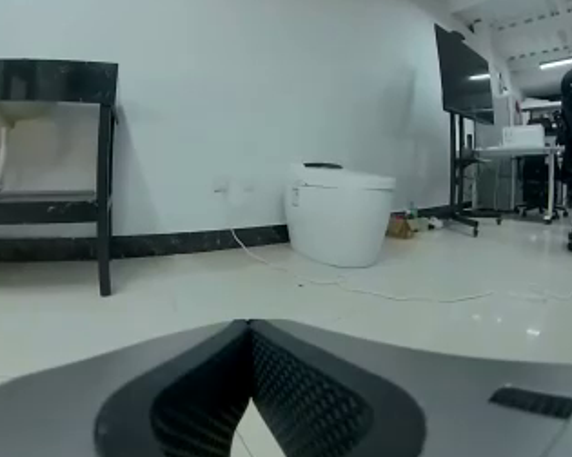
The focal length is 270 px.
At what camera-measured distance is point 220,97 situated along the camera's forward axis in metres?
1.463

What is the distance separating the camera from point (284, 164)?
5.865 feet

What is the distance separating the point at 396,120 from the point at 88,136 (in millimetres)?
2468

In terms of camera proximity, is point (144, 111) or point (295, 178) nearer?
point (144, 111)

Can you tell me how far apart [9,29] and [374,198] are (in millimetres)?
2096

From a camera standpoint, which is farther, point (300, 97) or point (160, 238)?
point (300, 97)

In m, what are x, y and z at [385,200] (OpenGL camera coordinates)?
(0.489, 0.129, -1.326)

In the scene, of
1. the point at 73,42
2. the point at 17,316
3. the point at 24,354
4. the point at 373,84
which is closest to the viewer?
the point at 24,354

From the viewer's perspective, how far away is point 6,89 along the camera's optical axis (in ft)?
1.789

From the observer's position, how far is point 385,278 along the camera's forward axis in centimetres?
127.9

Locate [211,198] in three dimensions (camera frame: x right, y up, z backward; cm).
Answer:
(-43.5, 17.1, -155.8)

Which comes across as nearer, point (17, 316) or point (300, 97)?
point (17, 316)

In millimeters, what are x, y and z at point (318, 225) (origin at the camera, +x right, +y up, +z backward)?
(173, 13, -1467)

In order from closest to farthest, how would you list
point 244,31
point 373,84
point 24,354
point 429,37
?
point 24,354, point 244,31, point 373,84, point 429,37

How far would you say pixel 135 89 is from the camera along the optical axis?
119.5 centimetres

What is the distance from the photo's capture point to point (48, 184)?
3.436 ft

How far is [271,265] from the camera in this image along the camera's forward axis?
1.427 m

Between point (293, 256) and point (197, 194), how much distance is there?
0.660m

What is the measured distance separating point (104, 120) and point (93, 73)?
176 millimetres

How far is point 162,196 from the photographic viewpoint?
1400mm

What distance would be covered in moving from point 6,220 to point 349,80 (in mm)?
2315

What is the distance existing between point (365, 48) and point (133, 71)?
6.268ft

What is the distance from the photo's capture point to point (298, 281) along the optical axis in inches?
48.33
